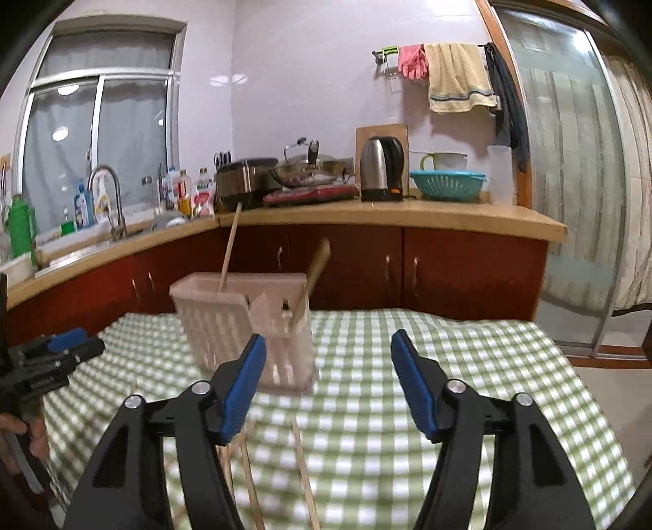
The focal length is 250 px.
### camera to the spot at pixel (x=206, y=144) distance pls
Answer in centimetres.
About 134.6 cm from the camera.

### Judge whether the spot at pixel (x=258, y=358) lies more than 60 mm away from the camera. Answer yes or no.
Yes

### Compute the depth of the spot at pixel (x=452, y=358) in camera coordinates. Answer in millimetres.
Somewhere near 333 mm.

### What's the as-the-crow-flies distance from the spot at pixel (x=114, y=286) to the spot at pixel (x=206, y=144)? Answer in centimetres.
approx 118.2 cm

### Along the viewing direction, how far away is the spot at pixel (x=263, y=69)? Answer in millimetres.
Maybe 1188 mm.

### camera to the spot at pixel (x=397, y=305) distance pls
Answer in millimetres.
About 660 mm from the camera.

